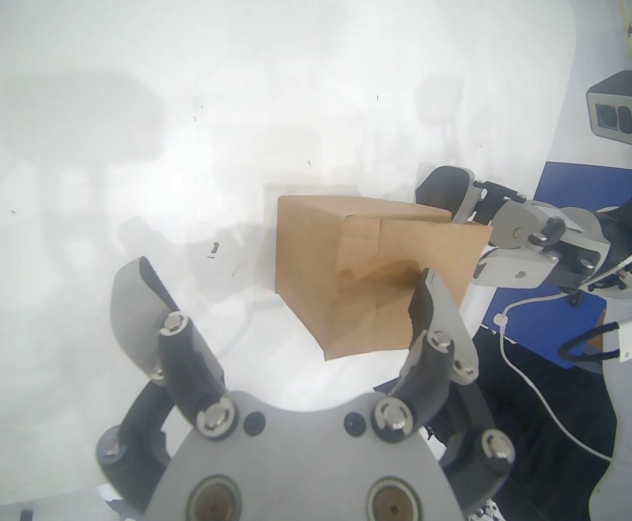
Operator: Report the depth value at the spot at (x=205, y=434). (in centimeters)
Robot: 5.4
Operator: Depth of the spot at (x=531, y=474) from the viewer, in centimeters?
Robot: 44.1
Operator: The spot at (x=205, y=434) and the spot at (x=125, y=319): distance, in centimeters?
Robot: 4.6
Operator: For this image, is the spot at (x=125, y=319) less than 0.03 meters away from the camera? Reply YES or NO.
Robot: NO
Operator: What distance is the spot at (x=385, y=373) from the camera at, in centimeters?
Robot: 34.1
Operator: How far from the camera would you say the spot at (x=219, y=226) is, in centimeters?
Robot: 15.9
